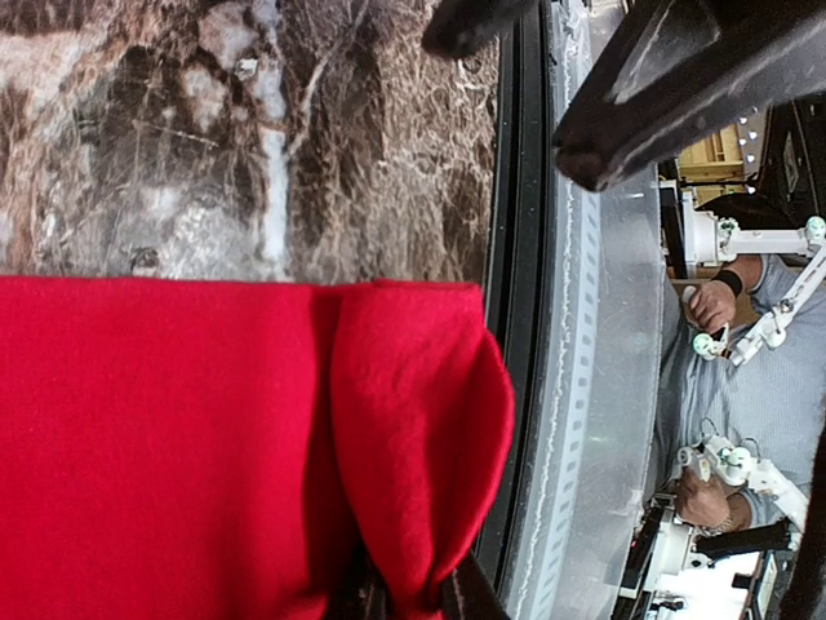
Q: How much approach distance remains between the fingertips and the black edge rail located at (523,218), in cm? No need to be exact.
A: 10 cm.
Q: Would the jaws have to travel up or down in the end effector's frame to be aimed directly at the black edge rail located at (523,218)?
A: Up.
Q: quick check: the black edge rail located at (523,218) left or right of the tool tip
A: Right.
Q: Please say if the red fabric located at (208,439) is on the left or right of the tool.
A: Left.
